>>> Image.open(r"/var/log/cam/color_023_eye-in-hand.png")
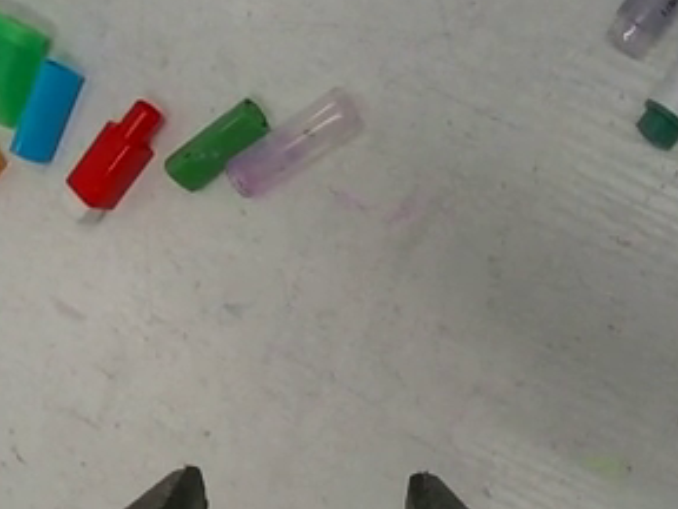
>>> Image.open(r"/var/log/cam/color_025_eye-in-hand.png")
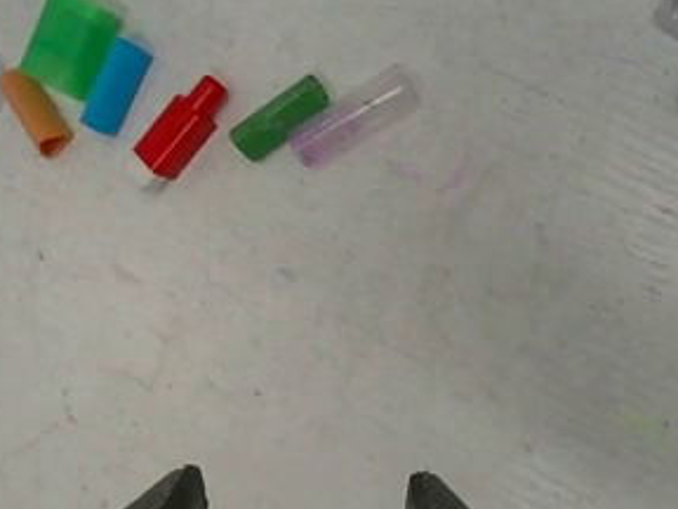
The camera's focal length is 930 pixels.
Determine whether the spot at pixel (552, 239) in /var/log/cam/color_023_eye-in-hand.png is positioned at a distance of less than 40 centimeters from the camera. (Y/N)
Y
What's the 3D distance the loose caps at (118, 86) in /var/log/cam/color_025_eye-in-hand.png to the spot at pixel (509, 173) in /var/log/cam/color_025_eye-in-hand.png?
~13.1 centimeters
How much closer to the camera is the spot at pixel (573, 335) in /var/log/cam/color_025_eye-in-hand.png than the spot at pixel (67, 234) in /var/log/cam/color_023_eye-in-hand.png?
4.1 centimeters
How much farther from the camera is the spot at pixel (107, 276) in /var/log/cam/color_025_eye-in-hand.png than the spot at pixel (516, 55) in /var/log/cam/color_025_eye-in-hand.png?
~4.8 centimeters
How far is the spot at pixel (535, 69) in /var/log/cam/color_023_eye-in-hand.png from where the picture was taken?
~24.3 centimeters
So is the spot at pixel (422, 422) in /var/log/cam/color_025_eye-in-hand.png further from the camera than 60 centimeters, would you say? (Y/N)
N
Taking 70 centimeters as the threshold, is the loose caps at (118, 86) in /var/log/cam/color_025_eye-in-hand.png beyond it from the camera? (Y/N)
N
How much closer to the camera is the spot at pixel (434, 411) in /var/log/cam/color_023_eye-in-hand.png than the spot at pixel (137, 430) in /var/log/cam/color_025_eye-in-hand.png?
5.8 centimeters
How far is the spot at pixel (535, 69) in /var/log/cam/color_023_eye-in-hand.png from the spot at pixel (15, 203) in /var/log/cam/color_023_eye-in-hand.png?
~17.0 centimeters
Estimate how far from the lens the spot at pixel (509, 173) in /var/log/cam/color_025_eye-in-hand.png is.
~26.7 centimeters
